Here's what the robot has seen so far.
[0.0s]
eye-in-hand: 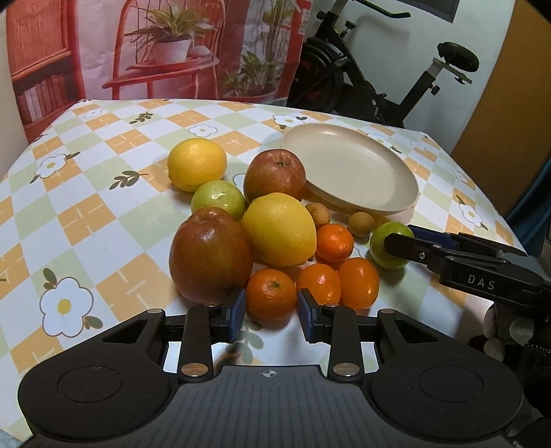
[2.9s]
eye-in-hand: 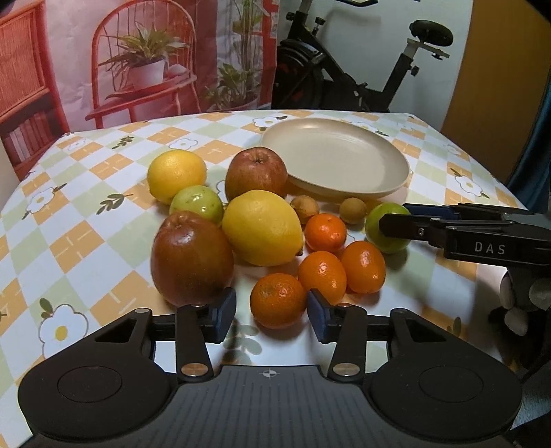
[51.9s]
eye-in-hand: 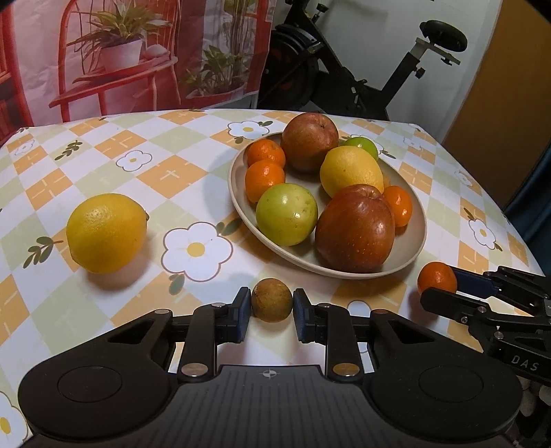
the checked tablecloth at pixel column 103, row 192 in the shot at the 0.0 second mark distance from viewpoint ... 0.241 m.
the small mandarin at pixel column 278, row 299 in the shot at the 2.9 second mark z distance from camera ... 0.146 m.
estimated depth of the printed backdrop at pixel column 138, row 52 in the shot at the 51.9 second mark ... 0.556 m.
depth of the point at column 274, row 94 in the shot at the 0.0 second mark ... 1.189 m.
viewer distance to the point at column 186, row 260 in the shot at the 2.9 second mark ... 0.148 m.
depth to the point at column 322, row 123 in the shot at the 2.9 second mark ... 0.374 m.
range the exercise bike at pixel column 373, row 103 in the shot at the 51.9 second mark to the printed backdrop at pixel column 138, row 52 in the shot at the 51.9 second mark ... 0.944 m.
